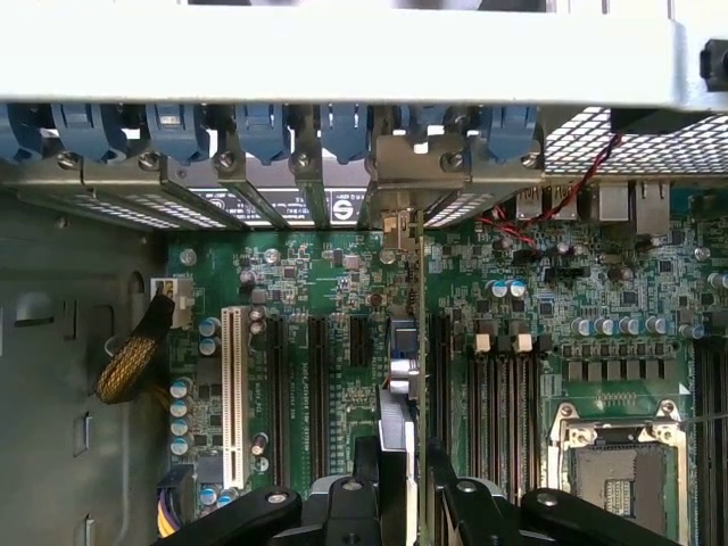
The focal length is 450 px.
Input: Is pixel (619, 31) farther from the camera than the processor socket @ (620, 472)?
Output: no
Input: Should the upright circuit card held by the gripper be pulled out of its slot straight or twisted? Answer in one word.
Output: Straight
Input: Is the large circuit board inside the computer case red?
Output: No, it's green.
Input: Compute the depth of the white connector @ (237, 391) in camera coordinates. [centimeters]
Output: 21 cm
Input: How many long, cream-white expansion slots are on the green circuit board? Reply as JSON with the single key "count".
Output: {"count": 1}
